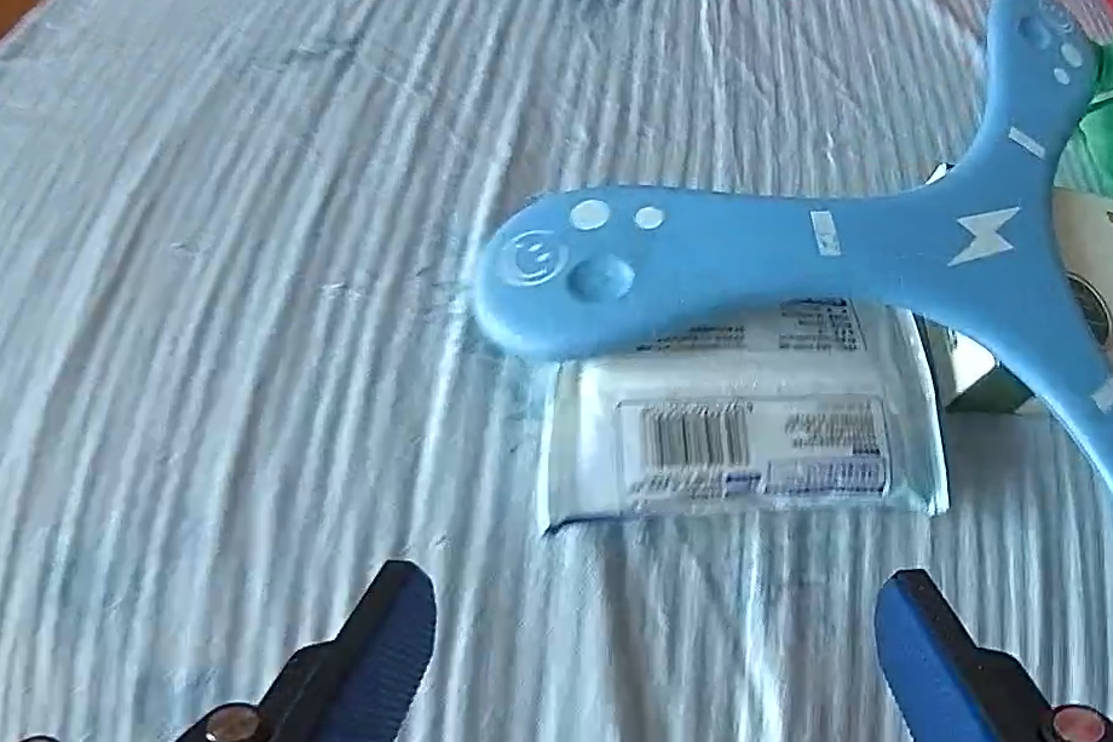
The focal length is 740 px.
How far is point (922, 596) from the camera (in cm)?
10.3
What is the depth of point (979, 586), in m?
0.19
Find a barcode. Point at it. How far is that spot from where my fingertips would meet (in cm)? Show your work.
Where the fingertips would meet: at (646, 575), depth ≈ 13.1 cm
Barcode: at (681, 432), depth ≈ 17.8 cm
Forward = object depth − fingertip depth = 17.8 − 13.1 = 4.7 cm
Right of the fingertips ≈ 0.8 cm
Down from the fingertips ≈ -2.3 cm
Straight-line distance = √(forward² + right² + down²) = √(4.7² + 0.8² + (-2.3)²) = 5.3 cm
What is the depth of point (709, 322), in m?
0.19
